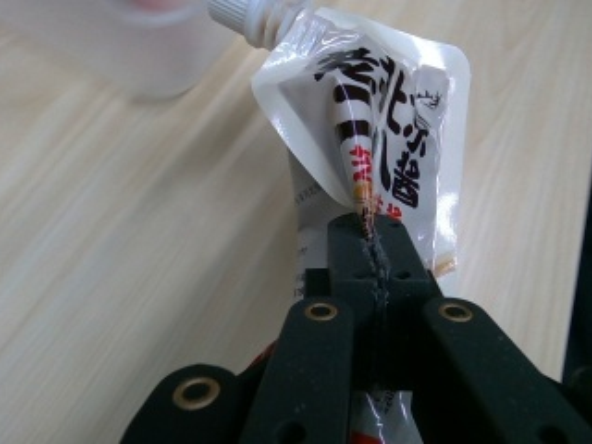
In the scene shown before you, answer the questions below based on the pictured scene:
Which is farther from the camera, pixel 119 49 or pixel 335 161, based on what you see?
pixel 119 49

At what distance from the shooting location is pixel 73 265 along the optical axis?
144 mm

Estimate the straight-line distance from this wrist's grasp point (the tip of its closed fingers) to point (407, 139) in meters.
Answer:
0.035

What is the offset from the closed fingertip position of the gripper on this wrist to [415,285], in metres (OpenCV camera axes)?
(0.005, 0.005, -0.033)

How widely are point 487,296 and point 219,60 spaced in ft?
0.529

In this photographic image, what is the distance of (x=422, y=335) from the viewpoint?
0.232 feet

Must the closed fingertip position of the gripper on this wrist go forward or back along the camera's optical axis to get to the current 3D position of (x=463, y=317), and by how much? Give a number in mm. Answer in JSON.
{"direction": "back", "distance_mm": 42}

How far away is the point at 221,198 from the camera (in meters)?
0.163

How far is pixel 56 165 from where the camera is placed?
0.156m

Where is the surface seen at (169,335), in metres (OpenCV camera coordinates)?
(-0.043, 0.039, 0.142)

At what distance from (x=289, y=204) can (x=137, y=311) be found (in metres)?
0.069

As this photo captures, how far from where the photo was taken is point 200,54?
177 millimetres

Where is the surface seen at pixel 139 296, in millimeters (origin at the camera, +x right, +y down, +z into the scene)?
(-54, 26, 145)

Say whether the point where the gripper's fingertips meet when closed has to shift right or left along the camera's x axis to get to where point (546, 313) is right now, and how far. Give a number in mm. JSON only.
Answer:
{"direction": "right", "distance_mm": 95}

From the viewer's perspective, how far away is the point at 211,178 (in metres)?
0.166

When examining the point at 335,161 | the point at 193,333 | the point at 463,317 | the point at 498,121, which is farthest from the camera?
the point at 498,121

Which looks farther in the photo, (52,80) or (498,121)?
(498,121)

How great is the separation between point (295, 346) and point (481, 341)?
0.098ft

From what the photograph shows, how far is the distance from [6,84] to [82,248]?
7.4cm

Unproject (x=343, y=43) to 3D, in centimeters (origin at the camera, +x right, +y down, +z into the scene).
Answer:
(1.3, -4.9, 10.9)

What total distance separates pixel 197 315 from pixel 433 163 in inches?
3.79

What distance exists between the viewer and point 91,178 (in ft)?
0.513

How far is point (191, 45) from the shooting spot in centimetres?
17.5

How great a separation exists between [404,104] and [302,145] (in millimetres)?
33

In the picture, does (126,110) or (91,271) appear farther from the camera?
(126,110)

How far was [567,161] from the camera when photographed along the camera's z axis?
0.209 meters

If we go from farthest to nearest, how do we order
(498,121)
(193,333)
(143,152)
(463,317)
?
(498,121) > (143,152) > (193,333) > (463,317)
